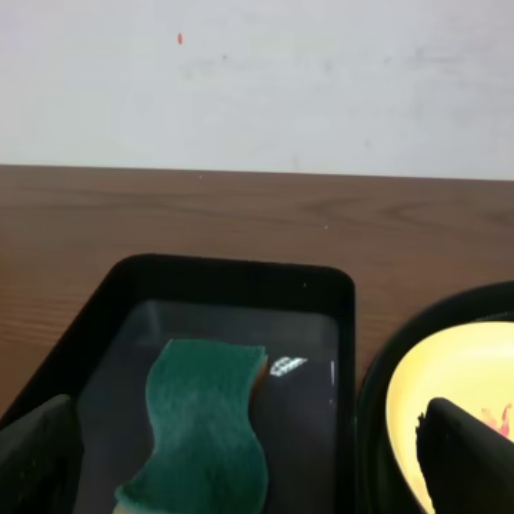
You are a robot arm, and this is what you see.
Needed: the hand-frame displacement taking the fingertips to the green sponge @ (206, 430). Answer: Left: 2.3 cm; down: 12.2 cm; forward: 11.3 cm
